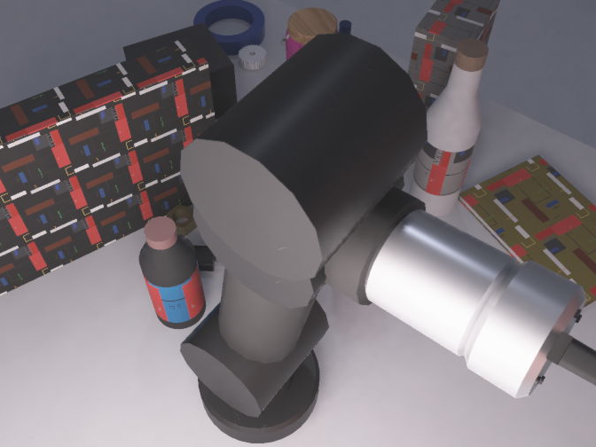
whether the gear located at [252, 57] is farther from the viewer than the bottle located at [450, 132]
Answer yes or no.
Answer: Yes
What's the range from the camera to the nut located at [183, 214]?
Answer: Around 800 millimetres.
What's the z-distance of the spot at [593, 222] from the camera?
Answer: Maybe 794 millimetres.
